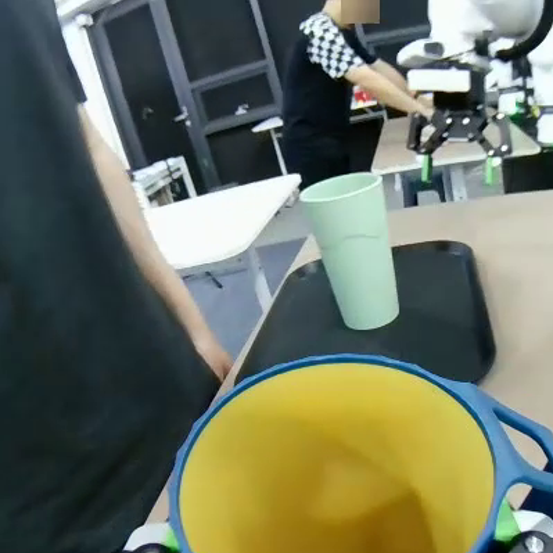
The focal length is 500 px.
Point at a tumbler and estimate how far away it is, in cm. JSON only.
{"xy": [354, 247], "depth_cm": 50.9}
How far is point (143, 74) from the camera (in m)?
4.708
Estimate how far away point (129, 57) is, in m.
4.593
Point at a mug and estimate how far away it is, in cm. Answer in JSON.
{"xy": [344, 498], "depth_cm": 15.7}
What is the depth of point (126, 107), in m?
4.891
